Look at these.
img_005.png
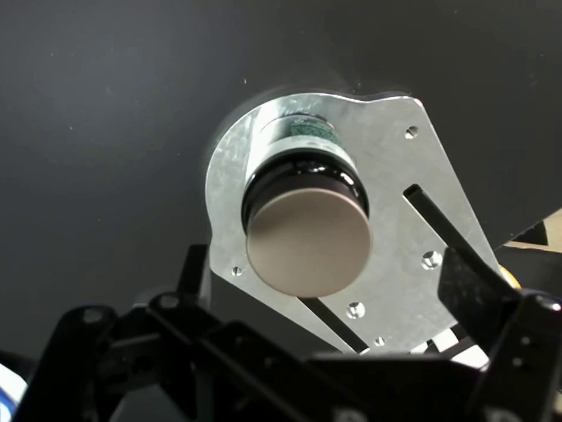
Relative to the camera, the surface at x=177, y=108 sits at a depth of 0.293 meters.
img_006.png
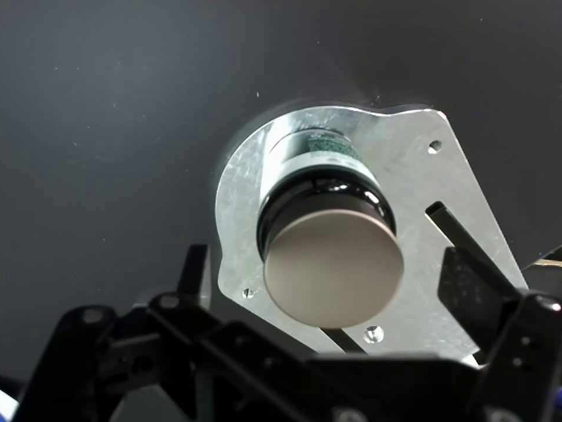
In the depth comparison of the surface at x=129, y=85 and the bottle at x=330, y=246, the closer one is the bottle at x=330, y=246.
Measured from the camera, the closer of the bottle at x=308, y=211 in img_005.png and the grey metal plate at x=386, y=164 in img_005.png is the bottle.
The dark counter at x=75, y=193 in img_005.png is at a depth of 0.321 meters.
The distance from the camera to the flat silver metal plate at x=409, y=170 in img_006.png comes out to 0.275 meters.
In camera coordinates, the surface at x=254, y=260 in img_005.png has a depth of 0.190 meters.
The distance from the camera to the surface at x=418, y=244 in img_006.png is 0.298 meters.
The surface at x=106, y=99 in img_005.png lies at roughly 0.289 meters from the camera.
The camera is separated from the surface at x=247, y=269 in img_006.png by 0.308 meters.
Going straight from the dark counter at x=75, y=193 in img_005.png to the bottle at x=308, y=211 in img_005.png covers 0.222 meters.
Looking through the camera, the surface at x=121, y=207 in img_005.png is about 0.327 meters away.
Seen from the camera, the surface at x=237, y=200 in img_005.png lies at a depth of 0.306 meters.
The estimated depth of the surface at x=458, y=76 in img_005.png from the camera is 0.287 meters.
